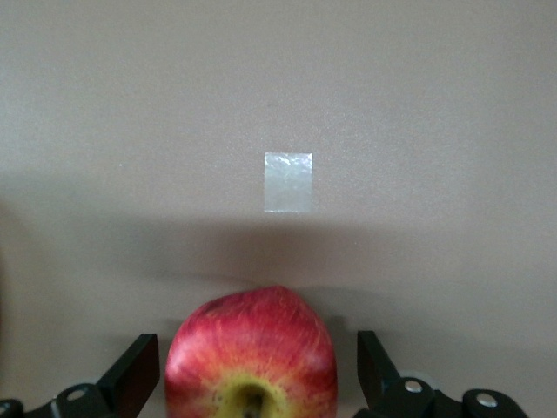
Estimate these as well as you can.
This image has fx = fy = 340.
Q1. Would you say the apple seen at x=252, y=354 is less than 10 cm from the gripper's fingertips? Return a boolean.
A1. True

